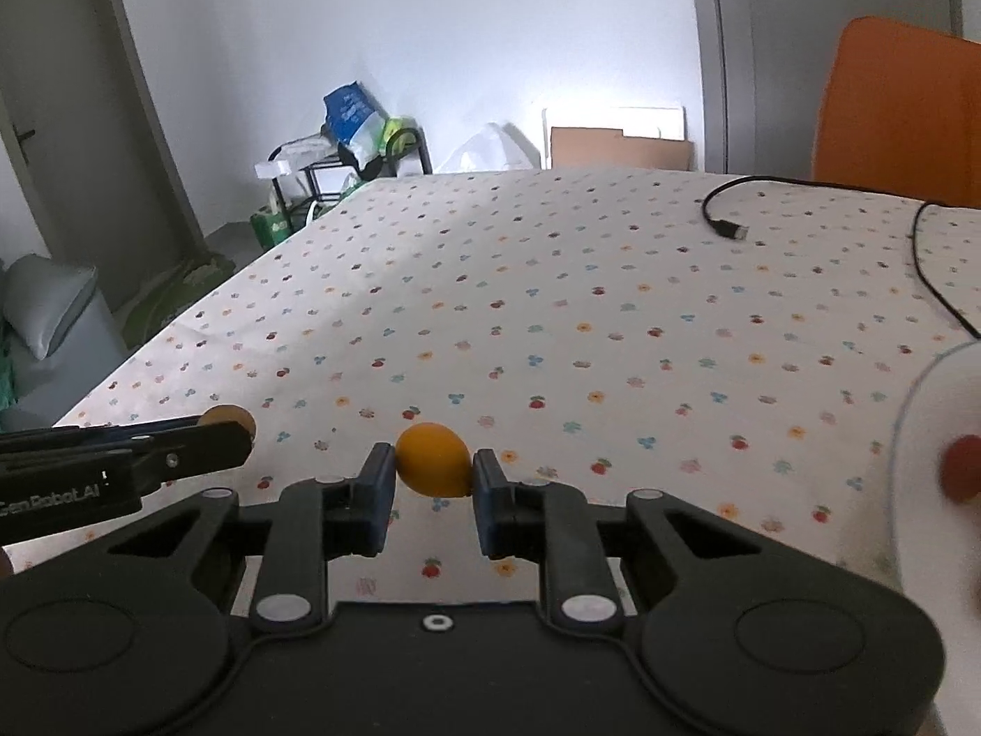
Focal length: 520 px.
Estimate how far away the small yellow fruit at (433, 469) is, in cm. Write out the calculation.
Actual size ≈ 1.9 cm
Endpoints: (433, 423), (433, 497)
Size in the image = 497 − 423 = 74 px
Depth = focal length × actual size ÷ size in the image = 520 × 1.9 ÷ 74 = 13.4 cm
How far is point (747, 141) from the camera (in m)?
1.267
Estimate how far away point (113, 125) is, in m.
2.007
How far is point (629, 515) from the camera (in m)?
0.084
